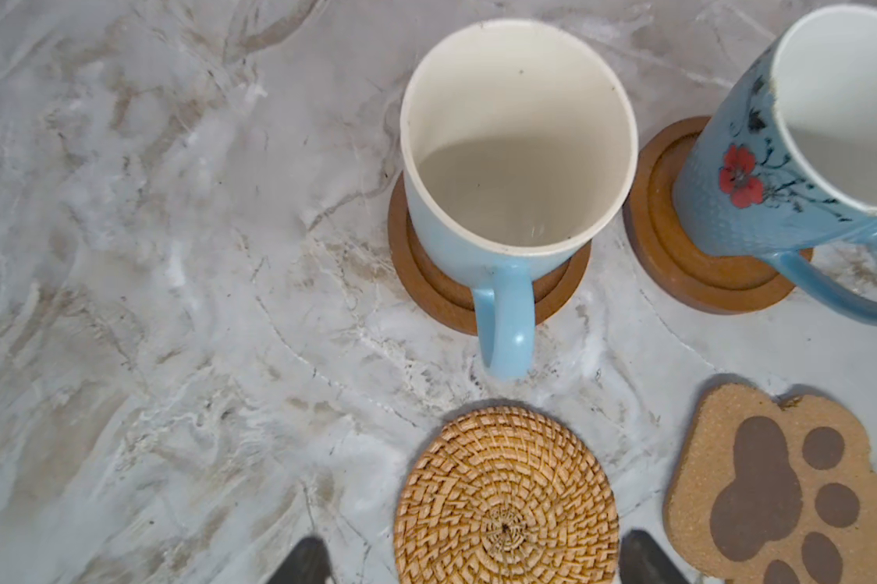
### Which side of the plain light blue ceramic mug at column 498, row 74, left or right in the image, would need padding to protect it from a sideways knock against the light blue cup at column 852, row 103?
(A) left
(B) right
(B) right

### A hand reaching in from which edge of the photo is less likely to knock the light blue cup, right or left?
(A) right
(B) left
(B) left

